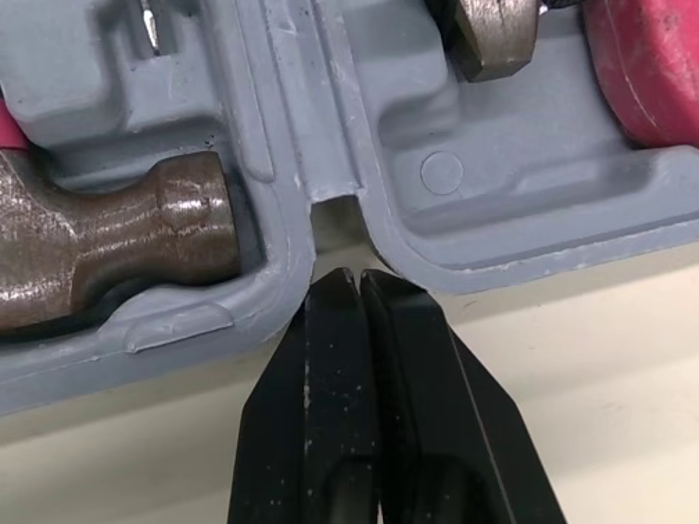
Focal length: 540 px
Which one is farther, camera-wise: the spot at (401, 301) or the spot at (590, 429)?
The spot at (590, 429)
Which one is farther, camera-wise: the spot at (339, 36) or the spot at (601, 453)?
The spot at (601, 453)
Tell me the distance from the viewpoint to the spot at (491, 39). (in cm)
About 9.0 centimeters
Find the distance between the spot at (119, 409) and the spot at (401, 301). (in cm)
About 5.5 centimeters
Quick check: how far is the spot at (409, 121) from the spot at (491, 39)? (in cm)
About 1.9 centimeters
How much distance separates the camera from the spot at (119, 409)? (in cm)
About 9.8 centimeters
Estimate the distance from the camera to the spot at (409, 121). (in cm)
About 9.3 centimeters
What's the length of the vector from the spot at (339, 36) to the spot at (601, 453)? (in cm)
About 9.5 centimeters
